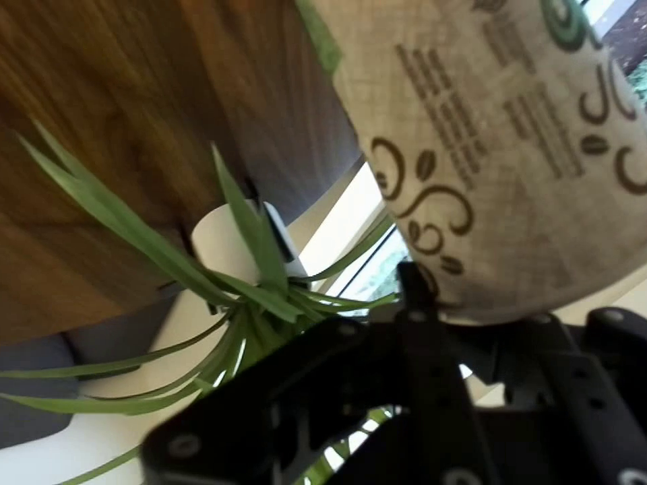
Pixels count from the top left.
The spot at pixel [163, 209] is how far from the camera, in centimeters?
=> 52.7 centimeters.
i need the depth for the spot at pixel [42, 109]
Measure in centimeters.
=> 38.3 centimeters.
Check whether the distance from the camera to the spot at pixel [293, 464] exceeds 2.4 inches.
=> Yes.
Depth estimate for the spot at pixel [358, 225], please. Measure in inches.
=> 42.0 inches.
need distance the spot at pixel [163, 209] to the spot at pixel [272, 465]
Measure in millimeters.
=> 470 millimeters.
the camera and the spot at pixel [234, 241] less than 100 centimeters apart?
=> Yes.
